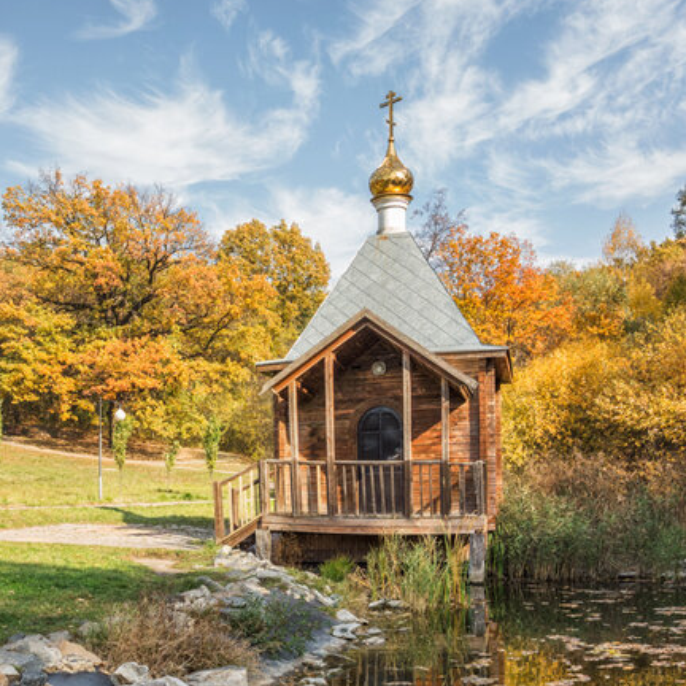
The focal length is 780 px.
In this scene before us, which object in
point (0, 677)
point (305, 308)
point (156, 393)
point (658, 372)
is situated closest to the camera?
point (0, 677)

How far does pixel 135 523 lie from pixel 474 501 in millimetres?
8390

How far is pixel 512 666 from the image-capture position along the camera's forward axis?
8.98 meters

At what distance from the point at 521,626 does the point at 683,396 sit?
8649 millimetres

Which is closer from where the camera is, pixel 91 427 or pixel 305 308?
pixel 91 427

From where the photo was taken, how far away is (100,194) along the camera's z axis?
3438 cm

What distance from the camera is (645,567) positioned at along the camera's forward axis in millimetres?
14792

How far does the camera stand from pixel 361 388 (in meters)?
15.9

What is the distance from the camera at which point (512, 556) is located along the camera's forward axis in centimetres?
1496

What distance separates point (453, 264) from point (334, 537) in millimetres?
17958

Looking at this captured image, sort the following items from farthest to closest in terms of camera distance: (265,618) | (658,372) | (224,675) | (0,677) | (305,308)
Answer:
(305,308)
(658,372)
(265,618)
(224,675)
(0,677)

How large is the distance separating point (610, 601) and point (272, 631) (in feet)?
21.4

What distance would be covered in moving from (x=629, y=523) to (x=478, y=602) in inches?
154

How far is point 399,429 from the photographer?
15.5 m

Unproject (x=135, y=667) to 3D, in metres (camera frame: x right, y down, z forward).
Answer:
(-2.03, 3.18, 7.23)

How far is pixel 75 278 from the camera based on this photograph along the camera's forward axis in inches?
1344

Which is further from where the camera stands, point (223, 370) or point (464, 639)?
point (223, 370)

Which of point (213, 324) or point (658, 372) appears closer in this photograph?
point (658, 372)

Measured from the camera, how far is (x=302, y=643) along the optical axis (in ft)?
30.6

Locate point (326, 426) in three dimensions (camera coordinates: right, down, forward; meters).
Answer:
(-0.32, 1.54, 14.18)

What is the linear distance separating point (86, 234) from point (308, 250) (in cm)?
1795

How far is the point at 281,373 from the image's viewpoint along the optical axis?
47.0 feet

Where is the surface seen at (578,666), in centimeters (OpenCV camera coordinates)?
(273, 375, 894)
